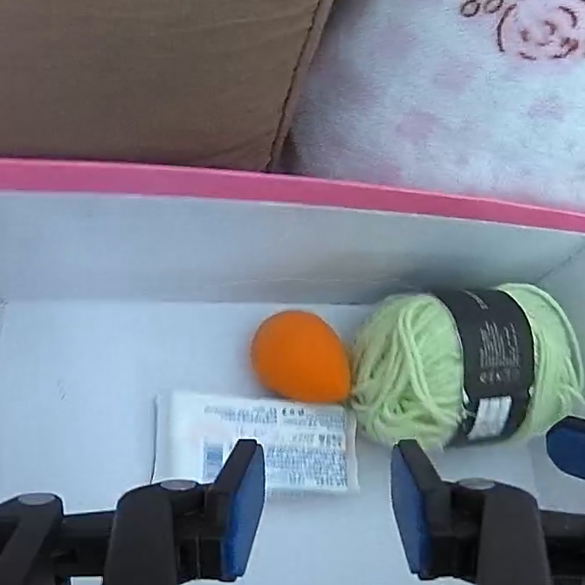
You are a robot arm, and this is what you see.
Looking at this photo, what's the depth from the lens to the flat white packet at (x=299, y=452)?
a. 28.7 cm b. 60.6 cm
a
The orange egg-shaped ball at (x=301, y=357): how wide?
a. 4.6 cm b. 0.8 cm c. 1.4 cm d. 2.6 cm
a
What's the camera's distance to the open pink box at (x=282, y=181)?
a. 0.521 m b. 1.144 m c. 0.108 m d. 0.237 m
d
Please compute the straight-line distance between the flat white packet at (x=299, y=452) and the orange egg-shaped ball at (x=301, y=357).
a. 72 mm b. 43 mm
b
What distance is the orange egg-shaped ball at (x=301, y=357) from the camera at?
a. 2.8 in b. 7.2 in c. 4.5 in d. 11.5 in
d
